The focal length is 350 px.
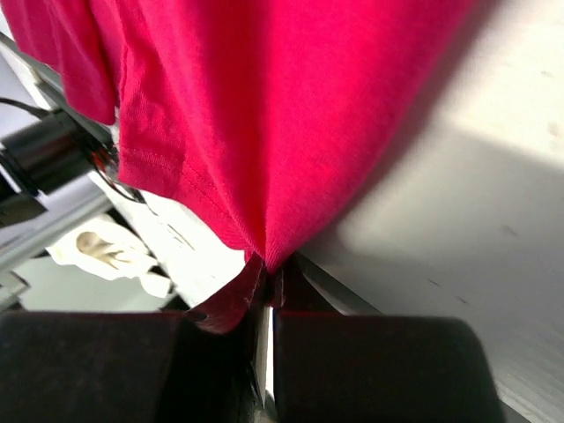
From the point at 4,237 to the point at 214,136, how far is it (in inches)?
26.40

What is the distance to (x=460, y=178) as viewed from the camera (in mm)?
63

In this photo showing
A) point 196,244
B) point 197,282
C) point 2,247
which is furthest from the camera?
point 2,247

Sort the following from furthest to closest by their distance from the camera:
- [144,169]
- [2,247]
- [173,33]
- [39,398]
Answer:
[2,247], [144,169], [173,33], [39,398]

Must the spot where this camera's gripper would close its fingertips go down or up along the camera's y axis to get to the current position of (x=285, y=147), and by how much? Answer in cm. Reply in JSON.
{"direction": "up", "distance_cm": 3.6}

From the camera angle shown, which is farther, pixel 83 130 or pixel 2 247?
pixel 2 247

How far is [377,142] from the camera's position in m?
0.07

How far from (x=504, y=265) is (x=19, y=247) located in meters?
0.74

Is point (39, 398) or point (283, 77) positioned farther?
point (283, 77)

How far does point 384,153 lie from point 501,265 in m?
0.03

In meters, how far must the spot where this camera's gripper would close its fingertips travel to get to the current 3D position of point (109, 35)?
0.12

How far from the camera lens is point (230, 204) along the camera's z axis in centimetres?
12.2

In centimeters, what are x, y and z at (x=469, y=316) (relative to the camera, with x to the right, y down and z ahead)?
(4.4, 2.7, 8.5)

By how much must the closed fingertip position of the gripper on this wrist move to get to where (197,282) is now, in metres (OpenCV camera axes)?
(-0.113, 0.076, 0.297)

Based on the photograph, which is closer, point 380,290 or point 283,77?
point 283,77

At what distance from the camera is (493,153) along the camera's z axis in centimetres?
5.6

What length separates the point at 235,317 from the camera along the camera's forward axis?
7.1 cm

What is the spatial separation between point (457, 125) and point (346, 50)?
0.02 metres

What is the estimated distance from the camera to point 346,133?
7.6cm

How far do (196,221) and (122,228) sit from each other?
1.642 feet

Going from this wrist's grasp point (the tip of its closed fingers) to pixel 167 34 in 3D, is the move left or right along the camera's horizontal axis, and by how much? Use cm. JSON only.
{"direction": "left", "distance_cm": 2.9}

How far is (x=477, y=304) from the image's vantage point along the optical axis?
0.08 metres

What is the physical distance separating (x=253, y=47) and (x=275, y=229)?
0.05 metres

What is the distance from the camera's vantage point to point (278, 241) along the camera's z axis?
0.11m

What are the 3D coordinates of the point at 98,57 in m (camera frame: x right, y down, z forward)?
(-0.093, -0.073, 0.165)

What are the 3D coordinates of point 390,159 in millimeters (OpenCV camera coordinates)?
(22, -11, 74)

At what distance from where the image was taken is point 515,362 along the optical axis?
3.23 inches
